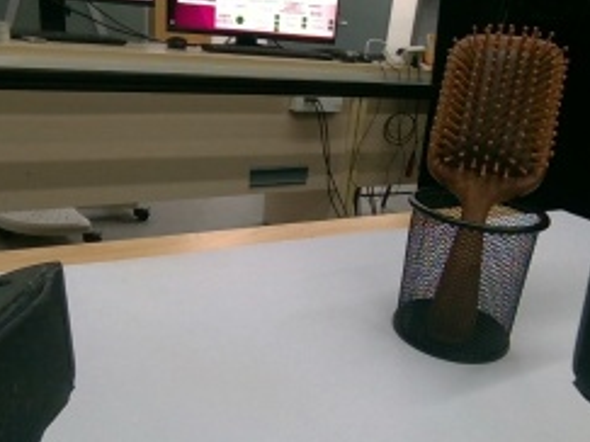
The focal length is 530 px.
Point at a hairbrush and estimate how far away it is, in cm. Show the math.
Location: (494, 127)
Opposite edges: (431, 174), (527, 191)
Size in pixels = √((527 − 431)² + (191 − 174)²) = 97 px
Physical size ≈ 6.5 cm
Distance = focal length × physical size ÷ size in pixels = 530 × 6.5 ÷ 97 = 35.5 cm
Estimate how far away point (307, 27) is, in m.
1.848
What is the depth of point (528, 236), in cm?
32.1
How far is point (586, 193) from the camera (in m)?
1.219
